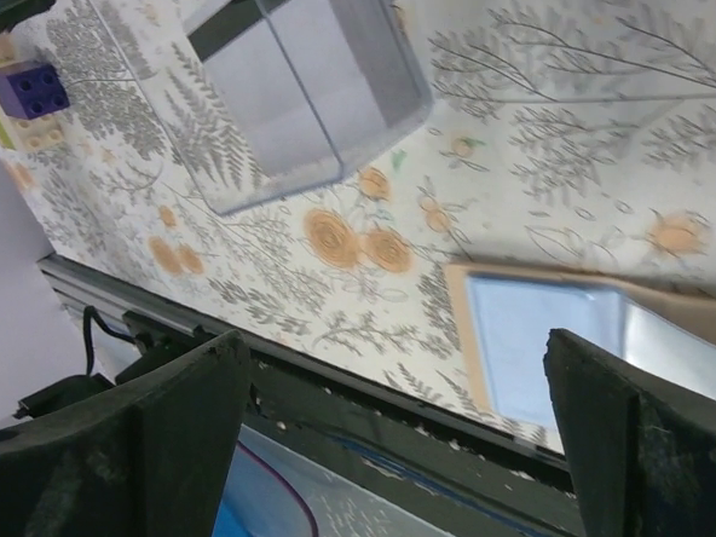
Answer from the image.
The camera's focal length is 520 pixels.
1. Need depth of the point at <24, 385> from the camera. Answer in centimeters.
About 74.8 centimeters
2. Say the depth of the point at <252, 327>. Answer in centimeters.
About 43.7 centimeters
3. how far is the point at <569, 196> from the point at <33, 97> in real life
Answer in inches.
About 15.1 inches
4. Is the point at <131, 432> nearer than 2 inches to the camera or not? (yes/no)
No
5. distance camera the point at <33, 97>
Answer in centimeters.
About 39.7 centimeters
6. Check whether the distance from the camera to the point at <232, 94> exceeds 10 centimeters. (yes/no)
Yes
